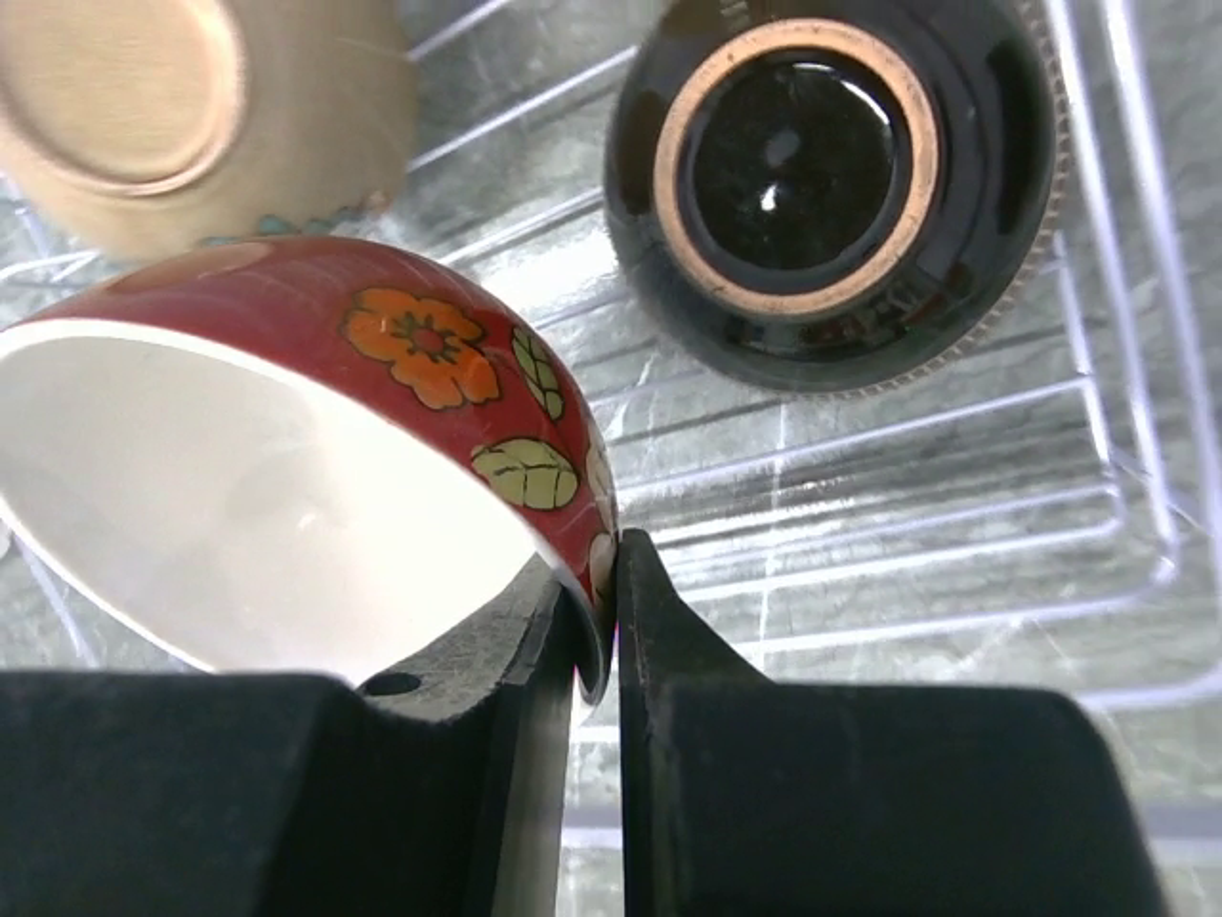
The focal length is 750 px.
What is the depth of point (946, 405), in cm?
22.6
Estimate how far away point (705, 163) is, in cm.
14.7
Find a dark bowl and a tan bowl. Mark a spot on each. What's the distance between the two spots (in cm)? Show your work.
Dark bowl: pixel (837, 170), depth ~ 13.9 cm
Tan bowl: pixel (167, 125), depth ~ 17.1 cm
Difference in the image plane ~ 14.6 cm
Depth difference = 17.1 - 13.9 = 3.2 cm
Distance = sqrt(difference in the image plane**2 + depth difference**2) = sqrt(14.6**2 + 3.2**2) = 14.9 cm
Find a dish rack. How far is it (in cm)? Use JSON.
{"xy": [1007, 516], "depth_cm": 23.0}
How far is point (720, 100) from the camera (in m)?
0.142
